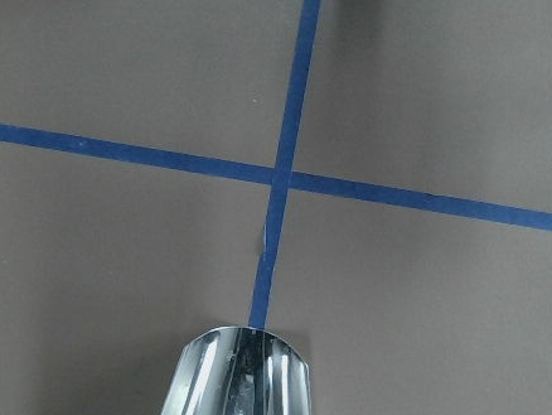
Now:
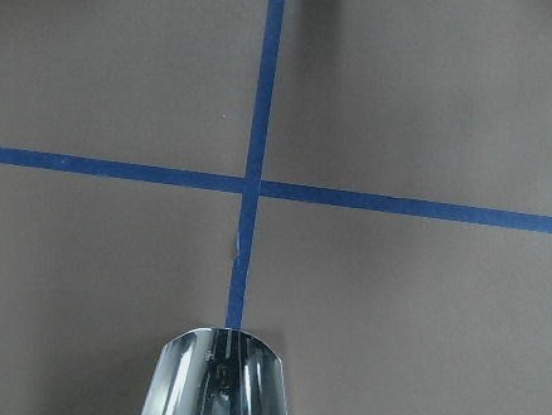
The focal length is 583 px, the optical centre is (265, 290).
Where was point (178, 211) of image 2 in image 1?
[202, 201]
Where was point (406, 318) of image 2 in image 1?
[440, 323]
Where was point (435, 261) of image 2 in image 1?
[474, 264]
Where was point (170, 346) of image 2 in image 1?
[192, 345]
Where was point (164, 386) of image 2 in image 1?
[184, 387]
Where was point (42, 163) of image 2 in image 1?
[58, 144]
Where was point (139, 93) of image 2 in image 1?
[164, 72]
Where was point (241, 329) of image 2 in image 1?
[265, 330]
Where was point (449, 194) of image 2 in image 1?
[492, 193]
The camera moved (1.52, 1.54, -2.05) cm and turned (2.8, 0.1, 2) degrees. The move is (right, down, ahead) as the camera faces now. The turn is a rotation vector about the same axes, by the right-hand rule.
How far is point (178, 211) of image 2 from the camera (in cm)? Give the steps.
Match in image 1: (202, 201)
Lens distortion: small
Corrected for the turn = (202, 201) rotated by (-2.8, -0.1, -2) degrees = (199, 232)
Parallax in x = 199 − 178 = 21 px
Pixels from centre = 199 − 265 = -66 px
Depth = (focal length × move right − pixels from centre × move ahead) / parallax = (583 × 1.52 − (-66) × (-2.05)) / 21 = (886.16 − 135.3) / 21 = 750.86 / 21 = 35.8 cm
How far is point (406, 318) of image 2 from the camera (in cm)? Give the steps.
Match in image 1: (440, 323)
Lens distortion: small
Corrected for the turn = (440, 323) rotated by (-2.8, -0.1, -2) degrees = (441, 346)
Parallax in x = 441 − 406 = 35 px
Pixels from centre = 441 − 265 = 176 px
Depth = (focal length × move right − pixels from centre × move ahead) / parallax = (583 × 1.52 − 176 × (-2.05)) / 35 = (886.16 − (-360.8)) / 35 = 1246.96 / 35 = 35.6 cm
